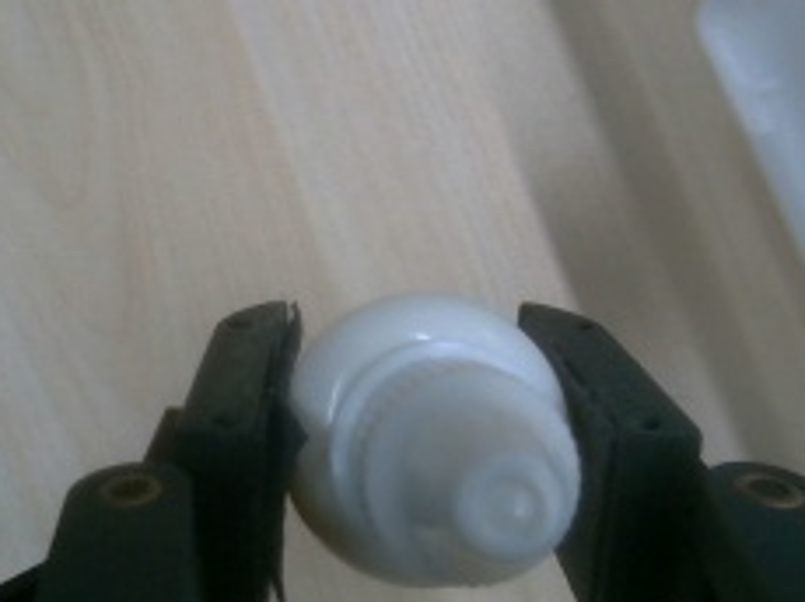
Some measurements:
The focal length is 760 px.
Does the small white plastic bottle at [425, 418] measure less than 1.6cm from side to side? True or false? False.
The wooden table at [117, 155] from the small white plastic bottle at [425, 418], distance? Roughly 113mm.
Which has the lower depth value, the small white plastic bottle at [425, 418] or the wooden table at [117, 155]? The small white plastic bottle.
